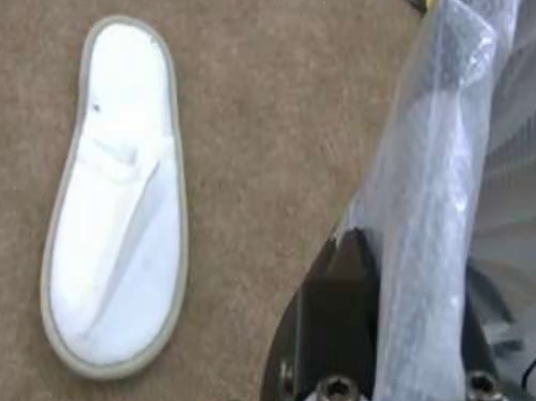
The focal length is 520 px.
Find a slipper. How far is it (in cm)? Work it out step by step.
Location: (112, 286)
Opposite edges: (58, 191), (185, 207)
Apparent size = sqrt((185 - 58)^2 + (207 - 191)^2) = 128 px
True size ≈ 10.2 cm
Depth = focal length * true size / apparent size = 520 * 10.2 / 128 = 41.4 cm
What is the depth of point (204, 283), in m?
0.455
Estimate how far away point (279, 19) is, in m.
0.580
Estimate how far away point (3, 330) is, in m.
0.392
